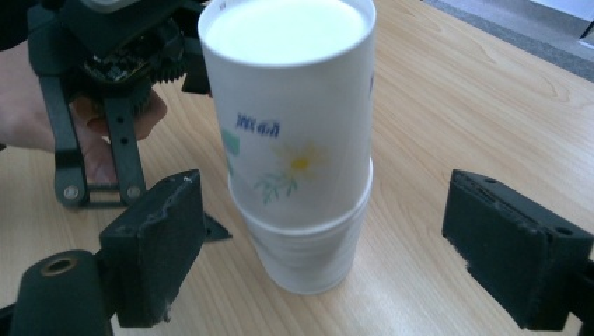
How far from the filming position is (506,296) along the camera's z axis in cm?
7.3

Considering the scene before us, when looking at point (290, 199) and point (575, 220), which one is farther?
point (575, 220)

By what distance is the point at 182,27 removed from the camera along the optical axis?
0.162 m

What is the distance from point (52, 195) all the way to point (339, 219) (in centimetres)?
29.5

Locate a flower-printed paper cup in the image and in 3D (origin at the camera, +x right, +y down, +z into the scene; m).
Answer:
(299, 119), at (0.001, -0.015, 0.094)

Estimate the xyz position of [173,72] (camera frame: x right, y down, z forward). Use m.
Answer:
(-0.066, -0.051, 0.162)

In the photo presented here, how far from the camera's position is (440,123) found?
1.001ft

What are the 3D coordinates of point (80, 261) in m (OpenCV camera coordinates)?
(-0.043, 0.019, 0.060)

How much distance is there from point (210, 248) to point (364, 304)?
0.125m

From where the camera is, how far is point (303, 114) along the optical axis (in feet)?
0.303

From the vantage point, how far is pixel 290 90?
0.087m

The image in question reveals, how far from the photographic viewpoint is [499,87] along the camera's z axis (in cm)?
32.9

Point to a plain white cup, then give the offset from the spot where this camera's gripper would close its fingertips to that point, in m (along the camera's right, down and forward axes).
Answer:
(308, 252), offset (-0.003, 0.036, 0.038)

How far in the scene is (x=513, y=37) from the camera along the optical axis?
134.9 cm

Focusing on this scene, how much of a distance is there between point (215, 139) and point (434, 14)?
0.351m

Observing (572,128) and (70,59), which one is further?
(572,128)

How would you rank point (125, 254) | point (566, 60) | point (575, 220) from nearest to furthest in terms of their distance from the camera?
point (125, 254), point (575, 220), point (566, 60)

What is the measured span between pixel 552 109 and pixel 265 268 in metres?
0.322

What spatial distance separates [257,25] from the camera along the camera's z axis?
0.317ft
